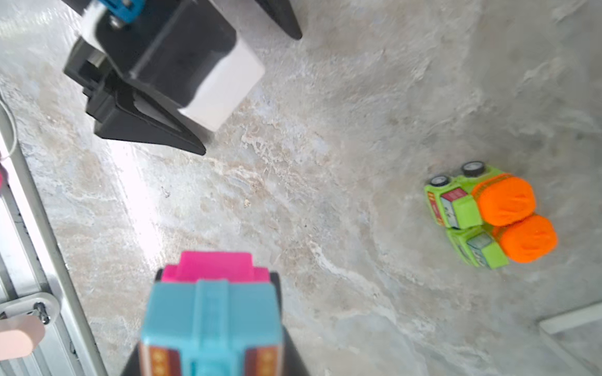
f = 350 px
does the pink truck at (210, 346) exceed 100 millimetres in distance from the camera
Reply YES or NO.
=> NO.
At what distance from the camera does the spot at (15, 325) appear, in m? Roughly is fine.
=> That's 0.23 metres.
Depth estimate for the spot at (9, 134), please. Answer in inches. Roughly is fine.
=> That's 8 inches.
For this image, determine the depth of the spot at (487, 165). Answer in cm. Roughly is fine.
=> 28 centimetres or so.
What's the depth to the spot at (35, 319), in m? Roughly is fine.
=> Looks like 0.24 metres.
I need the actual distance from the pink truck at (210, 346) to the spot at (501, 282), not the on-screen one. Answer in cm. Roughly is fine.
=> Looks like 30 centimetres.
